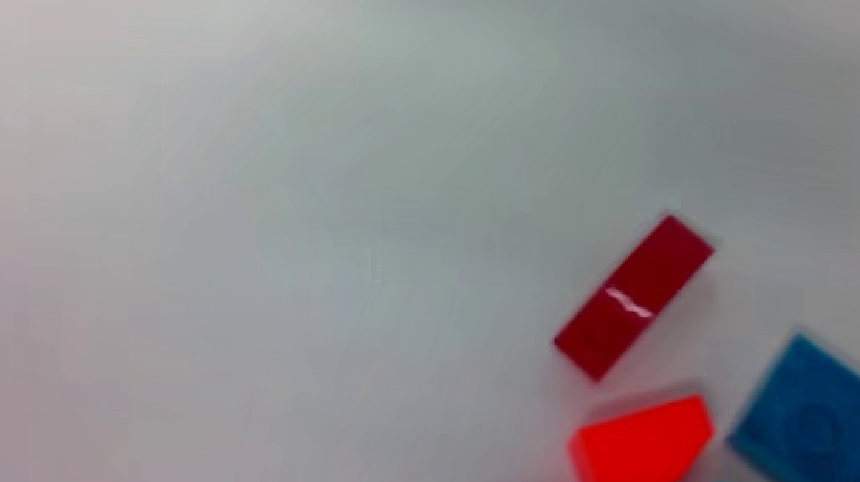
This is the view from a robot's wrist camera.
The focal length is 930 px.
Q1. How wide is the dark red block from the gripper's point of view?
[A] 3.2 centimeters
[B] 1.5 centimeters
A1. B

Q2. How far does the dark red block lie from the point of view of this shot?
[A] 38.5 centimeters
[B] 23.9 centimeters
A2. B

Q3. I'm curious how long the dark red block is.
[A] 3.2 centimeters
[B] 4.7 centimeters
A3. B

